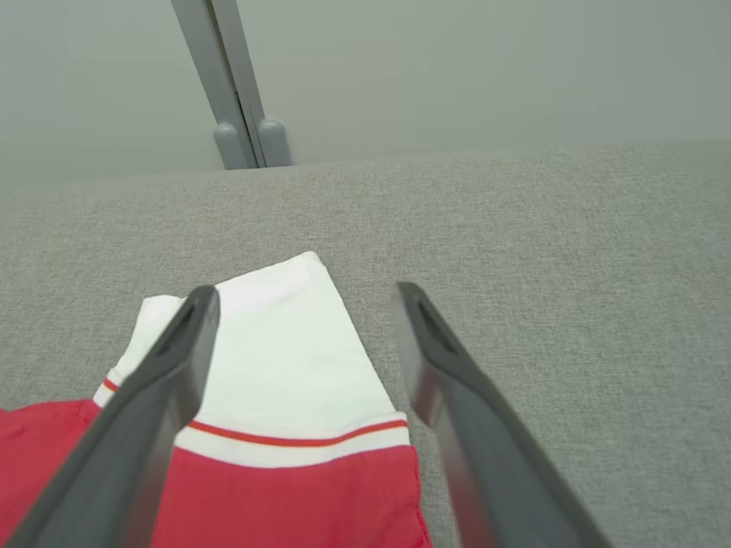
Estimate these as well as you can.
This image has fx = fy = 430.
Comparing the point at (492, 366) with the vertical post @ (218, 52), the object at greater depth is the vertical post @ (218, 52).
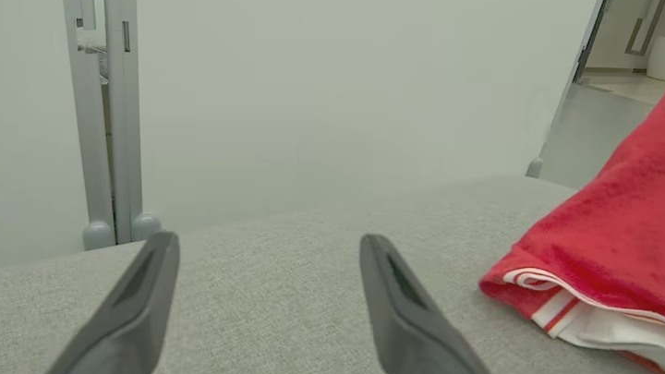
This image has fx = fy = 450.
Comparing the point at (317, 255) with the point at (370, 162), the object at greater depth is the point at (370, 162).
